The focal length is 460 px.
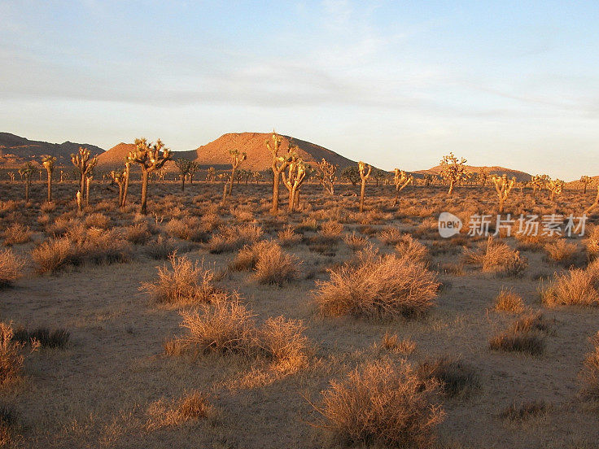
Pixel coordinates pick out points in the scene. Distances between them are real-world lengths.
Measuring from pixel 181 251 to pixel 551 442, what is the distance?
11.7 metres

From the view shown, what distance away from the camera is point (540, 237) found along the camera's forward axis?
1833cm

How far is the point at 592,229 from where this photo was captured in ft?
68.7

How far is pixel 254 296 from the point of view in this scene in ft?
30.1

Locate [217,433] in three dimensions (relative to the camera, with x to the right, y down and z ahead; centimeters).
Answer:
(-74, 189, 411)

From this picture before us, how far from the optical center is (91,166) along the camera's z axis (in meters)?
34.3

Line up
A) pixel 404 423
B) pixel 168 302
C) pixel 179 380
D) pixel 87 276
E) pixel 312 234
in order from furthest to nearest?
pixel 312 234 → pixel 87 276 → pixel 168 302 → pixel 179 380 → pixel 404 423

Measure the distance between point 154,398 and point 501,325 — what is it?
564 cm

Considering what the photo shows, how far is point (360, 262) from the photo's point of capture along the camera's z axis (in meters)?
11.3

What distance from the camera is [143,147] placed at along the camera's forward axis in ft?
88.5

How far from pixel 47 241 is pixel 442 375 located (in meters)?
12.8

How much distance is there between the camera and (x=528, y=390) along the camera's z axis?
527 centimetres

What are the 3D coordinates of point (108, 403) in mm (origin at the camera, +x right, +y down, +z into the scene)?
(-1948, 1823, 4628)

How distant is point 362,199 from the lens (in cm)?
3180

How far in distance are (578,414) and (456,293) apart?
5.30 metres

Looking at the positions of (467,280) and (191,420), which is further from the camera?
(467,280)

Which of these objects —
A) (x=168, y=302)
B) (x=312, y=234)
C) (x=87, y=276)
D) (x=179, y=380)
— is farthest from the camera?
(x=312, y=234)

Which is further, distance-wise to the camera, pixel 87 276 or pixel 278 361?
pixel 87 276

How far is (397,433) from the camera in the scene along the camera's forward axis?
3.86 meters

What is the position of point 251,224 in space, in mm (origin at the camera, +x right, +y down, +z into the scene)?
(-1887, 18, 17740)

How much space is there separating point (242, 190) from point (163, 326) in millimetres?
52214

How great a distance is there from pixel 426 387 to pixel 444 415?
0.59 metres

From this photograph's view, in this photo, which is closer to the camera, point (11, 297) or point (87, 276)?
point (11, 297)
